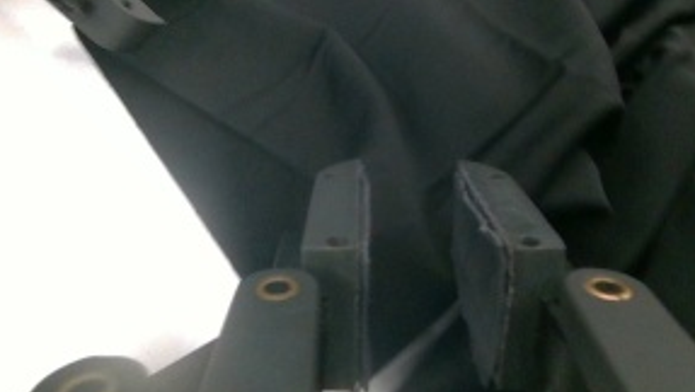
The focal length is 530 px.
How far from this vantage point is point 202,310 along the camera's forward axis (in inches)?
5.64

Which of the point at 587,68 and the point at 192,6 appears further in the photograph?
the point at 192,6

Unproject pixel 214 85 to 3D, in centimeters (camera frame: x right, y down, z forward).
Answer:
(-4.4, -3.6, 17.2)

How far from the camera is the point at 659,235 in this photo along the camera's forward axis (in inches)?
5.46

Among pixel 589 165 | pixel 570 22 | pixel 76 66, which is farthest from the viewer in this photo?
pixel 76 66

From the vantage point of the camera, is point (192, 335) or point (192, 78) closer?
point (192, 335)

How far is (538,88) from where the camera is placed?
0.153 meters

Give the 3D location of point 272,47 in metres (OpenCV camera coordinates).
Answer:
(-0.025, -0.051, 0.177)

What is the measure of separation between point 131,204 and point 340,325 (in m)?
0.112

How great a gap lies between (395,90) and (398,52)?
15 millimetres

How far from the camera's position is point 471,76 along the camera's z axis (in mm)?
161

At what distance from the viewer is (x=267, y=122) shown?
0.539 feet

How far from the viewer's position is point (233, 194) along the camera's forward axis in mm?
155

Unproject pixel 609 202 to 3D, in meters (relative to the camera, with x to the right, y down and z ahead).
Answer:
(0.066, 0.001, 0.130)

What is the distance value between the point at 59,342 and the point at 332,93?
104 mm

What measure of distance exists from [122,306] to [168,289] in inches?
0.50

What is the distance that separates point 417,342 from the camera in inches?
4.65

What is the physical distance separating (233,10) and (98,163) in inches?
2.76

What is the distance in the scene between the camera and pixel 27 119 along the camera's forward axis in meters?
0.180

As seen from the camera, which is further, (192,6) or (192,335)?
(192,6)

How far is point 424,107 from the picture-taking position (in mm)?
159

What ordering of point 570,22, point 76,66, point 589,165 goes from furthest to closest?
point 76,66 → point 570,22 → point 589,165

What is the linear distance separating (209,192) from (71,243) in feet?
0.139
